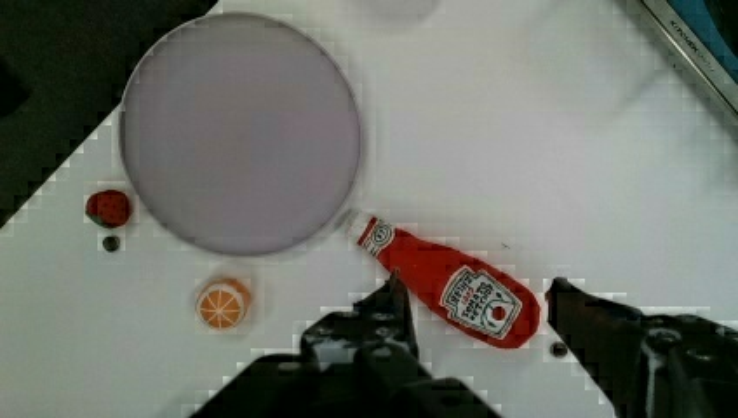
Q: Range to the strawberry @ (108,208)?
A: 54.4 centimetres
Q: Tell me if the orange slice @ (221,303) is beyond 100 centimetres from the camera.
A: no
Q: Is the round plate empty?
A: Yes, there is nothing on the plate.
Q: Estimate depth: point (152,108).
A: 52.4 centimetres
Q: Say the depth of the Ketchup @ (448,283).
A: 51.4 centimetres
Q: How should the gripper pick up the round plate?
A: Grip it by the rim and keep it level while lifting.
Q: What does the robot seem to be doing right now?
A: Reaching to grasp an object
